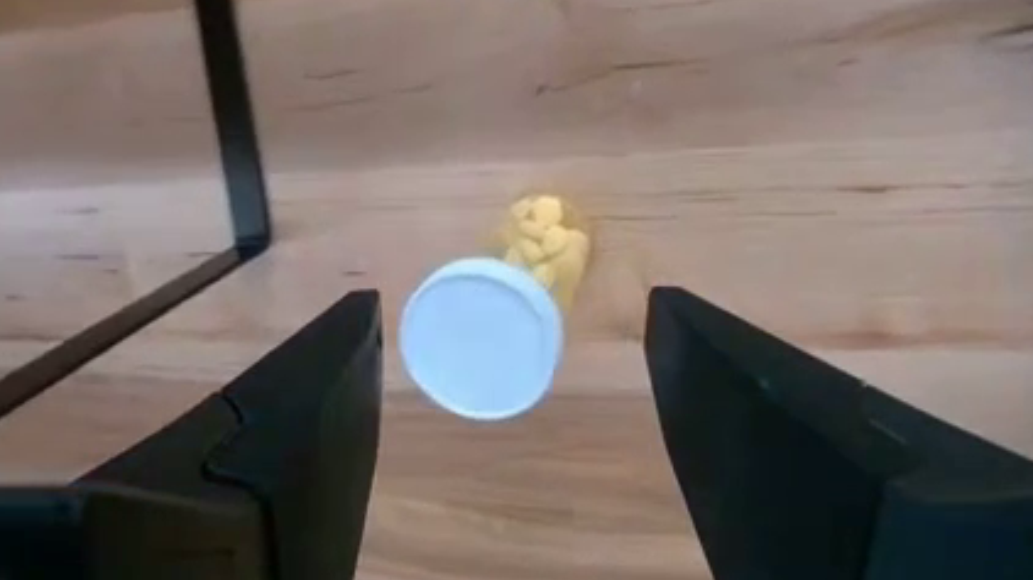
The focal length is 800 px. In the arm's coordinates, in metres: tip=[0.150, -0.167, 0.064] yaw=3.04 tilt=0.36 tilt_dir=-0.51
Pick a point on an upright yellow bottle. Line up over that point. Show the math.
Upright yellow bottle: pixel (485, 331)
Going straight down, the gripper lands at: (612, 198)
Error right in the picture ≈ -0.011 m
Error up in the picture ≈ -0.009 m
Picture right, in the arm's axes = (cos(yaw), sin(yaw)) = (cos(3.04), sin(3.04)) = (-0.995, 0.101)
Picture up, in the arm's axes = (-sin(yaw), cos(yaw)) = (-0.101, -0.995)
Move = error right · picture right + error up · picture up = -0.011 · (-0.995, 0.101) + (-0.009) · (-0.101, -0.995) = (0.012, 0.008) m
Target = tip + move = (0.150, -0.167) + (0.012, 0.008) = (0.162, -0.159) m
Distance to move = √(0.012² + 0.008²) = 0.014 m
Lined up before moving (within 0.02 m)? 0.014 < 0.02, so yes
